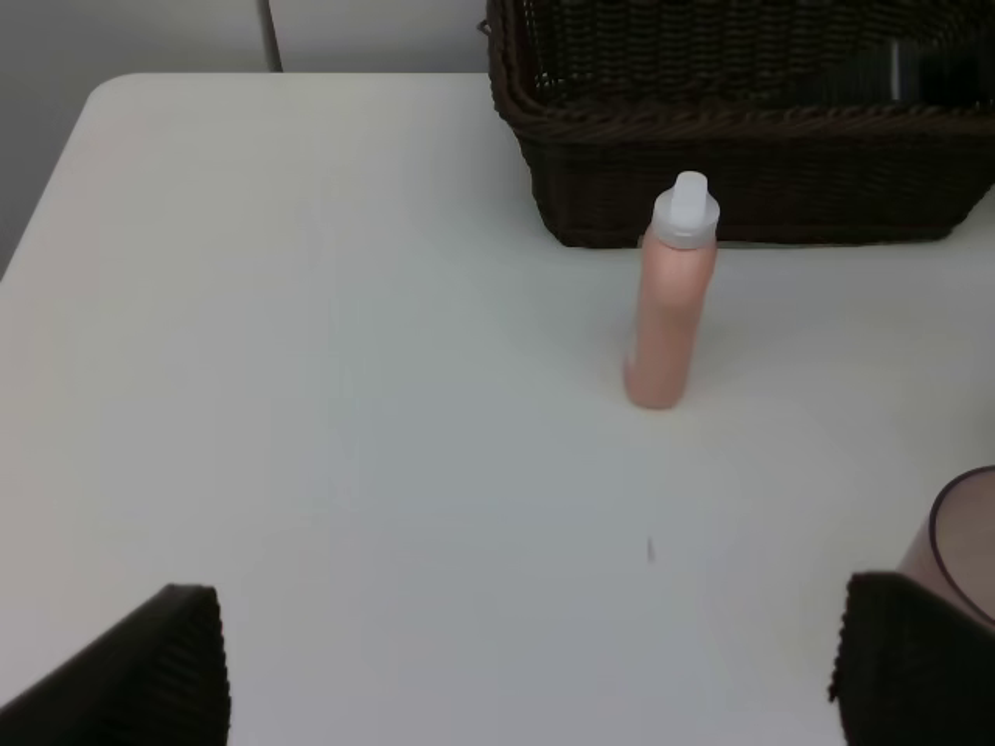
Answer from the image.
sideways alignment to the mauve cup (millimeters; positive means left) = -149
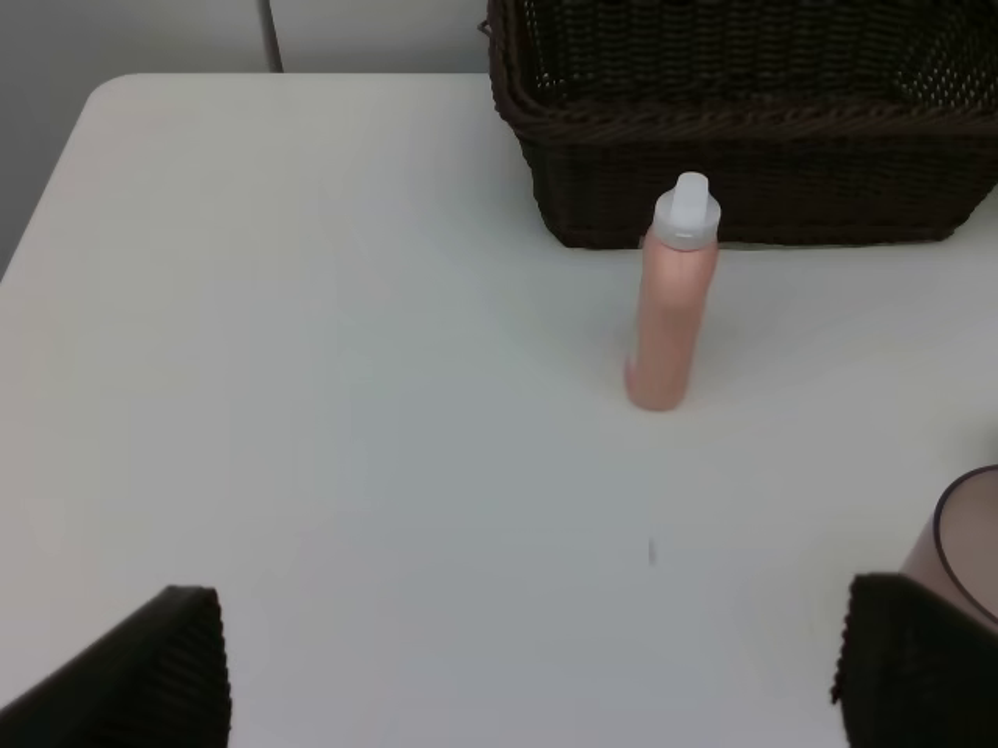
sideways alignment to the mauve cup (millimeters; positive means left) = -149
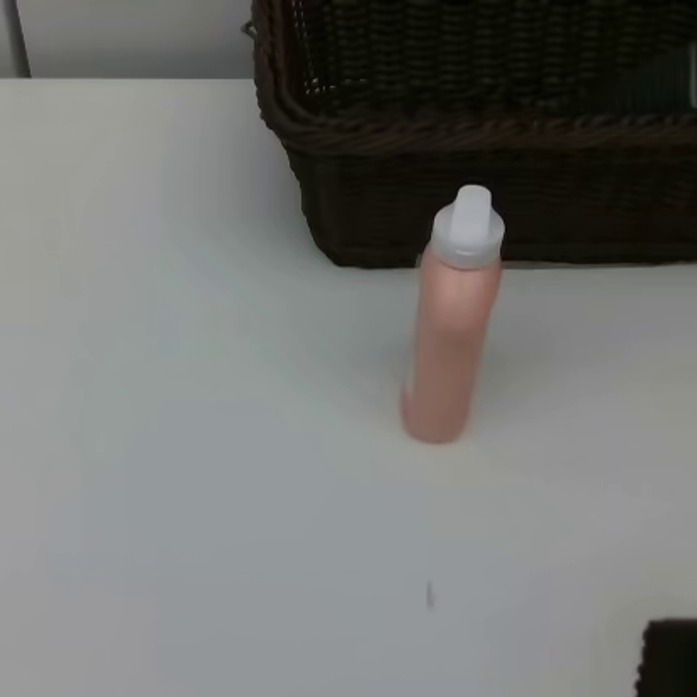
sideways alignment to the pink bottle near <460, 261> (millimeters; use signs: + is left) = -70
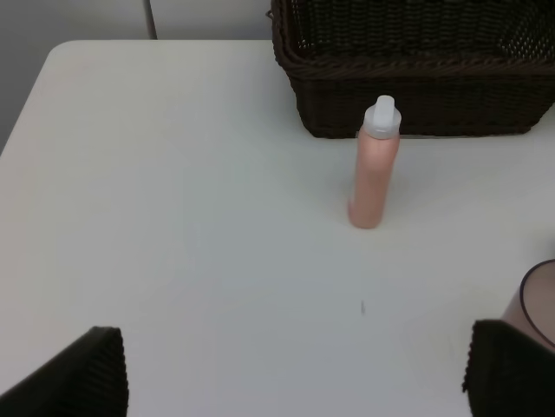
sideways alignment to the dark brown basket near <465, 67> (millimeters; positive means left) = -156
